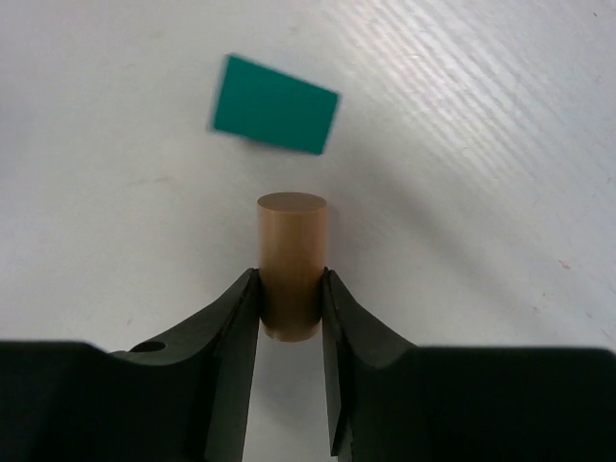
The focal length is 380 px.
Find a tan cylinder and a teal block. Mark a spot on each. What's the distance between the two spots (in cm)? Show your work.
Tan cylinder: pixel (292, 217), depth ≈ 12.1 cm
Teal block: pixel (266, 106), depth ≈ 13.0 cm
Difference in the image plane ≈ 4.0 cm
Depth difference = 13.0 - 12.1 = 0.9 cm
Straight-line distance = sqrt(difference in the image plane^2 + depth difference^2) = sqrt(4.0^2 + 0.9^2) = 4.1 cm
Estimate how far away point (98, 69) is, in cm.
15.9
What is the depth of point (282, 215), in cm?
12.1
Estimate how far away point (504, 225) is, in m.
0.149
